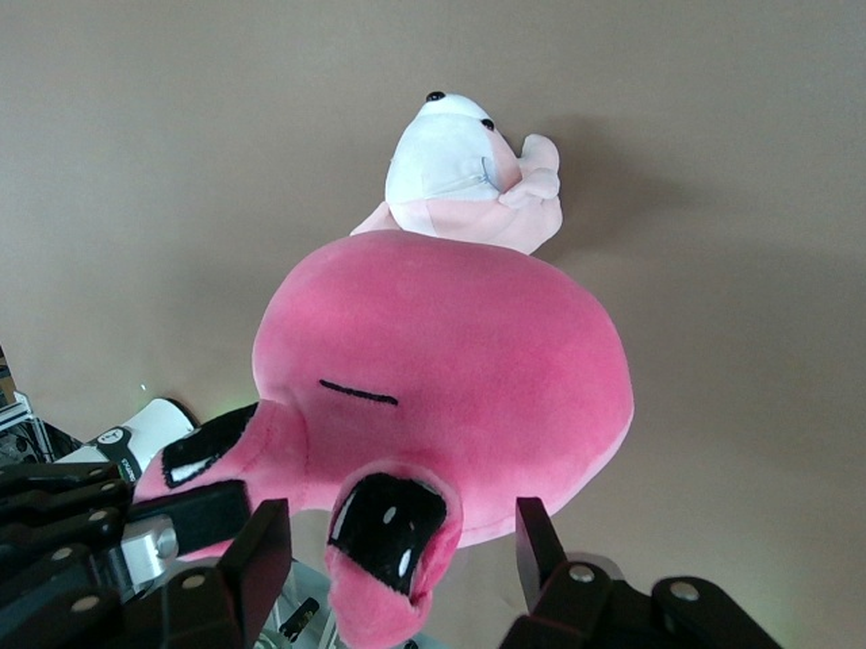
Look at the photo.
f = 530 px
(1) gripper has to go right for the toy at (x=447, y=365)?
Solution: Yes
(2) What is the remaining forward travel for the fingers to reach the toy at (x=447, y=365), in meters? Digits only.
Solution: 0.06
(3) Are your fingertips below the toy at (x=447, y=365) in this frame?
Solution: Yes
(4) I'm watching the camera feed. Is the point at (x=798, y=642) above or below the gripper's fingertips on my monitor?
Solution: Below
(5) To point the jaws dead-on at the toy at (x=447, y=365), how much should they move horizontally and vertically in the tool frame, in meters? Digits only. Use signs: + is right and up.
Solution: 0.02, 0.04
